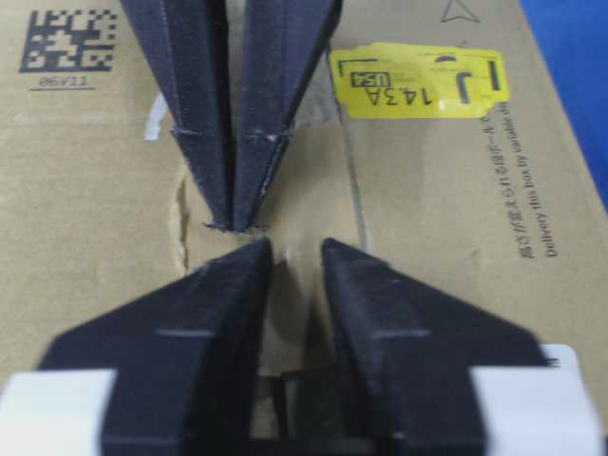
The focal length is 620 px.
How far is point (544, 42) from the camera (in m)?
0.378
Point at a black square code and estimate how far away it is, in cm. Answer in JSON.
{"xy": [69, 40], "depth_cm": 21.1}
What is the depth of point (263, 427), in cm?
16.7
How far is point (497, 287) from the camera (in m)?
0.174
